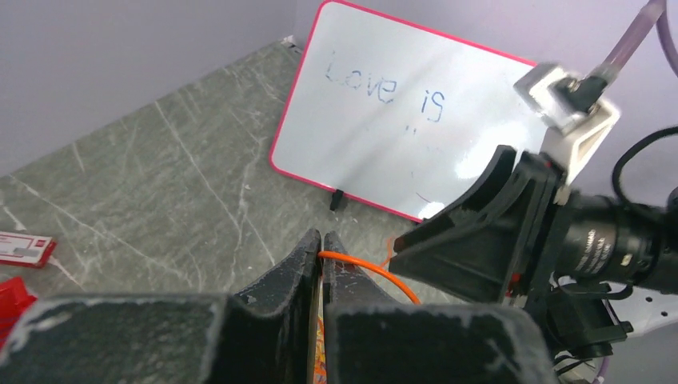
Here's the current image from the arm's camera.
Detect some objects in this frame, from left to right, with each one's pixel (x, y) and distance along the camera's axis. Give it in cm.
red and white box: [21, 250], 43.4 cm
whiteboard with red frame: [401, 118], 56.1 cm

